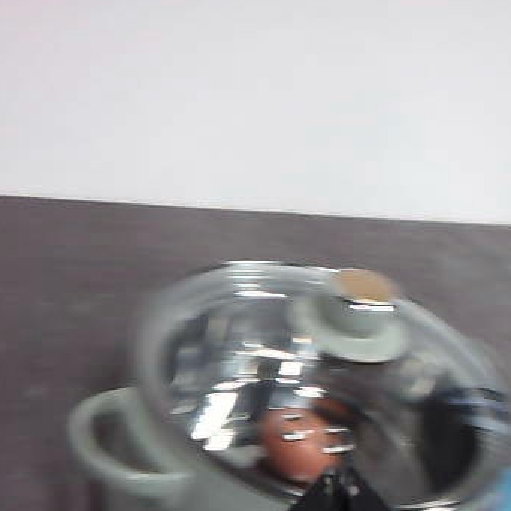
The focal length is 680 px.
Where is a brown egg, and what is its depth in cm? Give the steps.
Pixel: (304, 443)
Edge pixels: (261, 424), (333, 464)
Size in the image = sqrt((333 - 261)^2 + (464 - 424)^2) = 82 px
True size: about 5.4 cm
Distance = focal length * true size / size in the image = 680 * 5.4 / 82 = 44.8 cm
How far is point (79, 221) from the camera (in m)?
0.76
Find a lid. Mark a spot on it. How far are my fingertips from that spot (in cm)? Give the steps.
Where the fingertips would meet: at (339, 490), depth: about 13.3 cm
Lid: at (304, 390), depth: about 51.1 cm
Forward = object depth - fingertip depth = 51.1 - 13.3 = 37.8 cm
Right of the fingertips: about -2.7 cm
Down from the fingertips: about 0.1 cm
Total distance = sqrt(forward^2 + right^2 + down^2) = sqrt(37.8^2 + (-2.7)^2 + 0.1^2) = 37.9 cm
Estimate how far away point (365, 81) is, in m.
0.90
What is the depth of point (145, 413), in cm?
34.6
